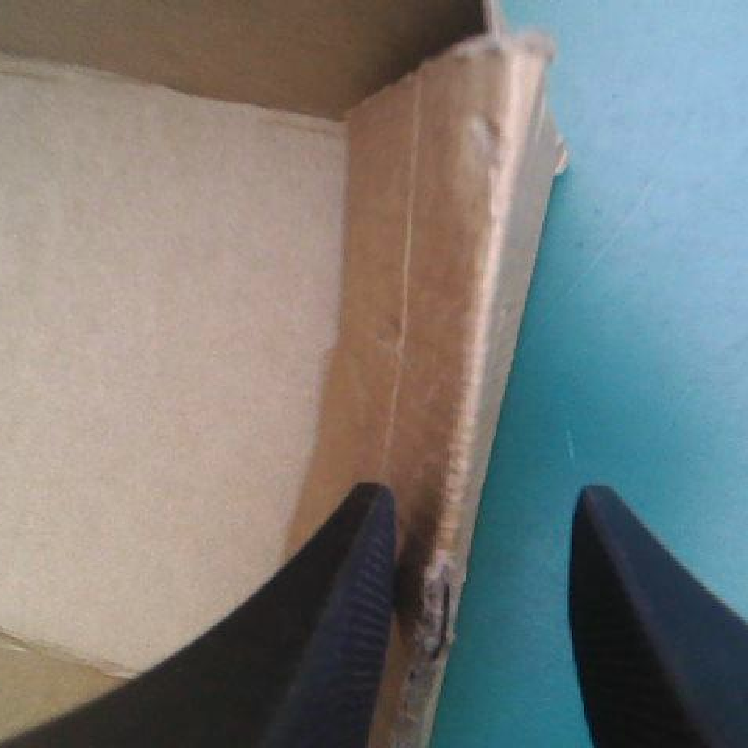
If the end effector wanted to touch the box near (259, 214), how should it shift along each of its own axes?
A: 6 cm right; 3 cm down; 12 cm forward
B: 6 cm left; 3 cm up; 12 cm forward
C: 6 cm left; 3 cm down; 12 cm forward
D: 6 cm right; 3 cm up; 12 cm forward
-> B
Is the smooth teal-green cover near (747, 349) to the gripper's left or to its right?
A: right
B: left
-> A
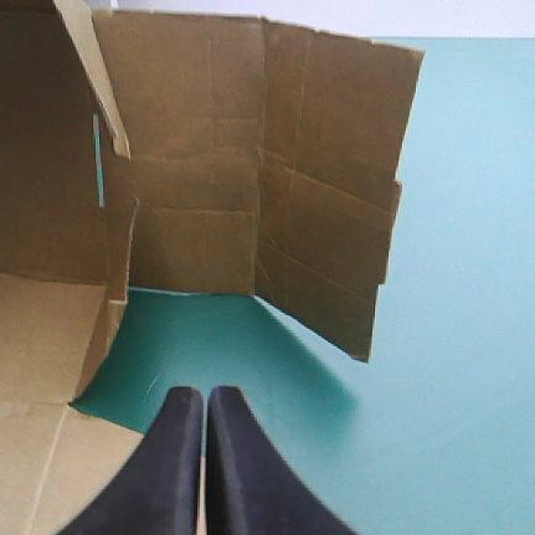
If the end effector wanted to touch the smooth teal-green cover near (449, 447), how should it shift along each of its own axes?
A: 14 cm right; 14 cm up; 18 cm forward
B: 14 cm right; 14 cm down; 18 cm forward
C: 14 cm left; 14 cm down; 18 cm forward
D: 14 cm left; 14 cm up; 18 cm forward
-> B
